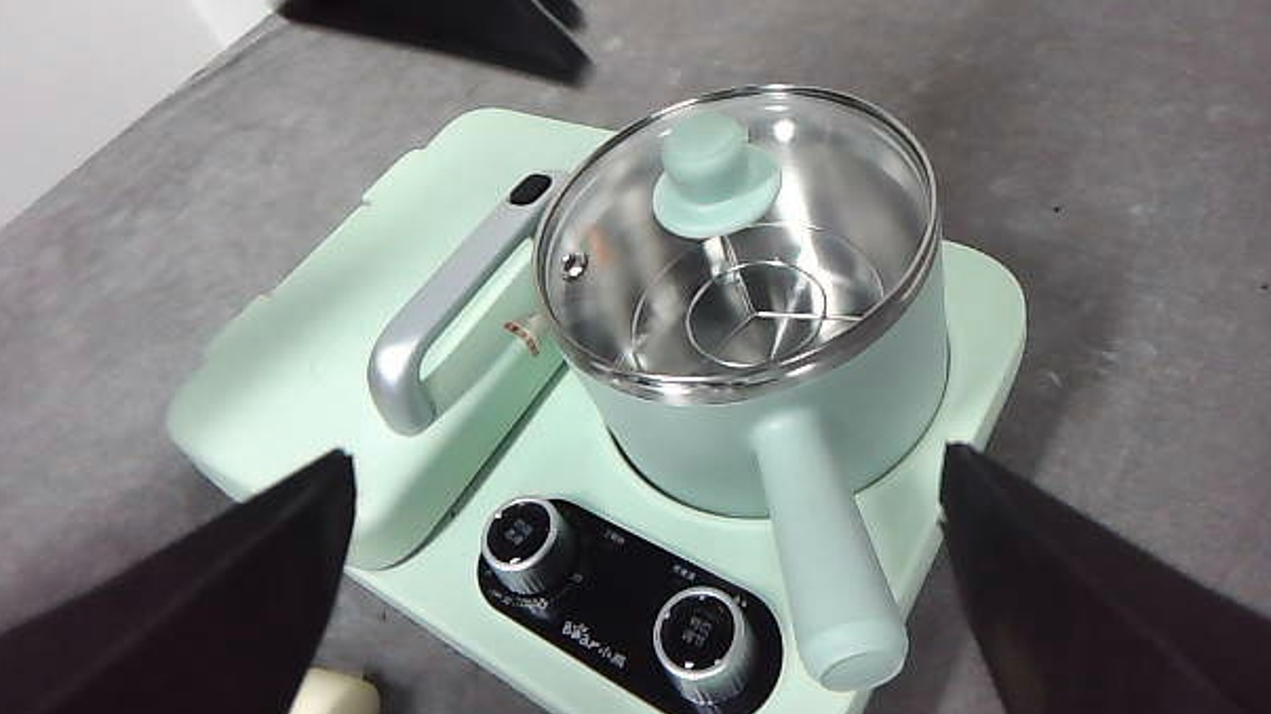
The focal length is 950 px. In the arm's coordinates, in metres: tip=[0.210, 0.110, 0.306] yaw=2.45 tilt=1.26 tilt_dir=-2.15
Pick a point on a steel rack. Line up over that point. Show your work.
Steel rack: at (768, 300)
Spot straight below the gripper: below the image
Offset right in the image ≈ -0.004 m
Offset up in the image ≈ 0.202 m
Image right, in the arm's axes = (cos(yaw), sin(yaw)) = (cos(2.45), sin(2.45)) = (-0.770, 0.638)
Image up, in the arm's axes = (-sin(yaw), cos(yaw)) = (-0.638, -0.770)
Move = offset right × image right + offset up × image up = -0.004 × (-0.770, 0.638) + 0.202 × (-0.638, -0.770) = (-0.126, -0.158) m
Target = tip + move = (0.210, 0.110) + (-0.126, -0.158) = (0.084, -0.048) m
Length of the move = √((-0.126)² + (-0.158)²) = 0.202 m
Lined up to begin with (within 0.02 m)? 0.202 ≥ 0.02, so no
